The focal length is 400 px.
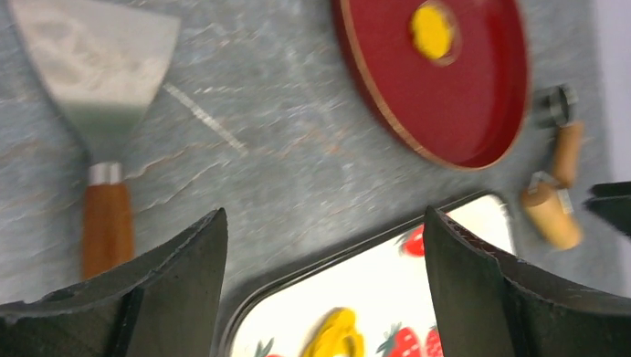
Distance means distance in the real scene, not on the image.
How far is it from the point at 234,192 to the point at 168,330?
186 mm

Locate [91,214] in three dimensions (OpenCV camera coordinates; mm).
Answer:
(-120, 19, 217)

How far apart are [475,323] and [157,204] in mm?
205

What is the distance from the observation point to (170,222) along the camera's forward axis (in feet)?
0.82

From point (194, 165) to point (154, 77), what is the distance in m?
0.06

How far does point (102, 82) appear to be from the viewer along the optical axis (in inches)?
9.26

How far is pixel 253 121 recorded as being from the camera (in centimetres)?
28.9

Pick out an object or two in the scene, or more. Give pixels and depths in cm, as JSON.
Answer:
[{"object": "scraper", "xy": [94, 61], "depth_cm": 23.4}]

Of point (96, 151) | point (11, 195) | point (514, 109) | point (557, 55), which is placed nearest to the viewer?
point (11, 195)

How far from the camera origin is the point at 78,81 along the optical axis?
0.748 ft

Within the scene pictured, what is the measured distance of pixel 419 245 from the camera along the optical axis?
372 millimetres

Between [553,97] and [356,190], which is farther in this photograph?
[553,97]

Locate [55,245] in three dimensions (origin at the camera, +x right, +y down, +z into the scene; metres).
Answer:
(-0.139, 0.036, 0.217)

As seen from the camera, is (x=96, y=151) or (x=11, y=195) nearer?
(x=11, y=195)

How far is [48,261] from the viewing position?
21.5 centimetres

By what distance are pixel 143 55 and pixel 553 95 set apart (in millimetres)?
506

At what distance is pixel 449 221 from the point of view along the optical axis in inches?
5.09

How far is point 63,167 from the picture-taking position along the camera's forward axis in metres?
0.22
